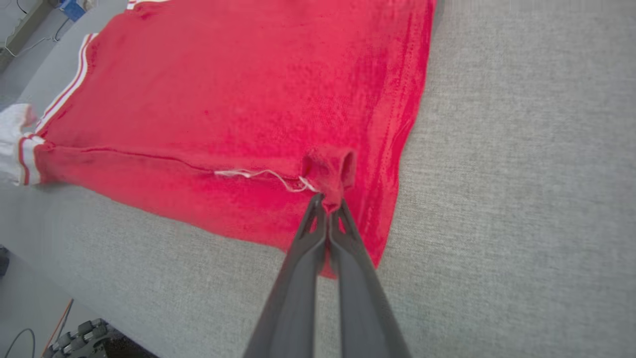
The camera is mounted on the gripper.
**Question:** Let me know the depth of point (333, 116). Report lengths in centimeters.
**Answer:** 16 cm.

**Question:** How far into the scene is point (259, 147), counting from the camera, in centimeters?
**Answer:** 18 cm.

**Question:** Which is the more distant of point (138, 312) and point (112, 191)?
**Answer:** Point (112, 191).

